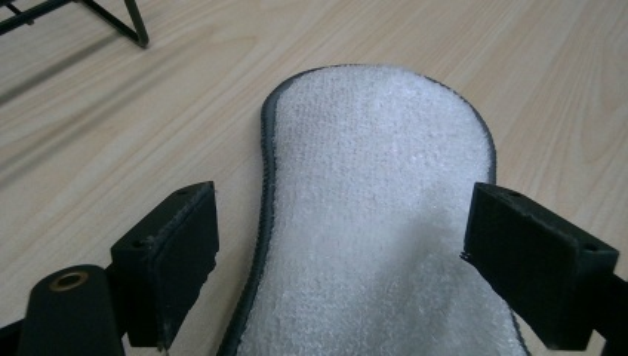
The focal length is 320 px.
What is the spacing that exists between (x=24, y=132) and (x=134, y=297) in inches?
4.53

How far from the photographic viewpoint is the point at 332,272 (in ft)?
0.325

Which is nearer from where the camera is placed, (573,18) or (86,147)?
(86,147)

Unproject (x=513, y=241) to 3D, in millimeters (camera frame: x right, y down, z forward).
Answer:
(46, 15, 74)

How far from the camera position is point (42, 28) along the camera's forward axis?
0.154 m

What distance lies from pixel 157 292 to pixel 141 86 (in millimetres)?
116

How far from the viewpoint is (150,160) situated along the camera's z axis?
131 mm

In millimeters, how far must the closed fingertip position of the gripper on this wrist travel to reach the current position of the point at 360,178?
10

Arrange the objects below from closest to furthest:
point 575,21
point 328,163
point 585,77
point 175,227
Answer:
point 175,227 < point 328,163 < point 585,77 < point 575,21

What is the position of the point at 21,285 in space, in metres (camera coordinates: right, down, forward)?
(-0.097, 0.036, 0.106)

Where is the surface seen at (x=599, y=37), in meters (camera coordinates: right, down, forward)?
(0.181, -0.089, 0.203)

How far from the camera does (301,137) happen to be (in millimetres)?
125

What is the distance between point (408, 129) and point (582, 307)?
0.266 feet

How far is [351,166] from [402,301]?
4.8 centimetres

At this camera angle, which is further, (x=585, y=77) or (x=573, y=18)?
(x=573, y=18)

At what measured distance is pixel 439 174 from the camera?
0.119 metres

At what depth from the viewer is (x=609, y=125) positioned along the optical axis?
170 millimetres

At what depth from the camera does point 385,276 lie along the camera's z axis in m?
0.100

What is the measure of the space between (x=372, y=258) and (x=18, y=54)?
0.179 metres

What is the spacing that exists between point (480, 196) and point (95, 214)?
0.130m

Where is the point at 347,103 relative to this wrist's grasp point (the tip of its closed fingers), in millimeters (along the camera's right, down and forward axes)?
(4, -38, 19)

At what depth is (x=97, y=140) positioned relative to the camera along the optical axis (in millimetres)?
132

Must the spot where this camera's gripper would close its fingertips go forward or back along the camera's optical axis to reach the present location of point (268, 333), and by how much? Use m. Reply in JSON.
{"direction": "back", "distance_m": 0.021}

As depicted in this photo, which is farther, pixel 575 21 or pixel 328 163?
pixel 575 21

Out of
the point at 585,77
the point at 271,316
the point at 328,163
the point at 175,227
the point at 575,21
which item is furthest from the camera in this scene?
the point at 575,21

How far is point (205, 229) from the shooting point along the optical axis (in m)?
0.083

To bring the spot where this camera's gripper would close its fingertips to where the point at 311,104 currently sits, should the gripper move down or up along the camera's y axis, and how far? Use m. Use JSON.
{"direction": "up", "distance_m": 0.038}
